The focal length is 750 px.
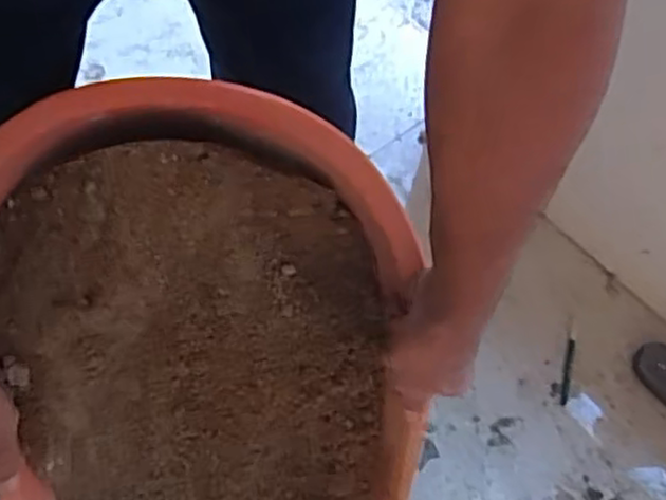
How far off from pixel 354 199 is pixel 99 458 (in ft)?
1.011

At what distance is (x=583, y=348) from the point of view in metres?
1.199

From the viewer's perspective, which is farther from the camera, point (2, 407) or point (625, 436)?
point (625, 436)

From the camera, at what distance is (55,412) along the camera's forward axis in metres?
0.596

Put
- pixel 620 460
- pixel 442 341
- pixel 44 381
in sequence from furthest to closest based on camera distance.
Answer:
pixel 620 460
pixel 44 381
pixel 442 341

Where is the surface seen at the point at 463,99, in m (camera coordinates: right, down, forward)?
(0.068, -0.079, 0.411)

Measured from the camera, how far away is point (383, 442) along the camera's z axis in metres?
0.688

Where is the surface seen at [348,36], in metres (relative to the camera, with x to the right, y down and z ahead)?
(0.012, -0.200, 0.718)

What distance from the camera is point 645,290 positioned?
4.018ft

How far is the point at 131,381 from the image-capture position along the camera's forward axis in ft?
2.017

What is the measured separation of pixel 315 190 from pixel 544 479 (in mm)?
673

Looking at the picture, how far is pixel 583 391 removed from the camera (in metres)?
1.161

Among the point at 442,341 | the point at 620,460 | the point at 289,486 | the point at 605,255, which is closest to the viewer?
the point at 442,341

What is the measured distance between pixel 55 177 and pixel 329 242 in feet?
0.738

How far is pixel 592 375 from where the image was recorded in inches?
46.25

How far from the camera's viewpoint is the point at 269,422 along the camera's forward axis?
0.648m

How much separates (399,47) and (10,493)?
3.801 ft

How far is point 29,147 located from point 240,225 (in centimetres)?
17.0

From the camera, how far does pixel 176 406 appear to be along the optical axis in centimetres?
61.8

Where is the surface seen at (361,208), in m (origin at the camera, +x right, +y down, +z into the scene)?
(0.021, -0.032, 0.604)

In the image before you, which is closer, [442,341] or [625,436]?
[442,341]

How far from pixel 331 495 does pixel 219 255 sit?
271mm

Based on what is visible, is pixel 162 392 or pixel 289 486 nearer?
pixel 162 392
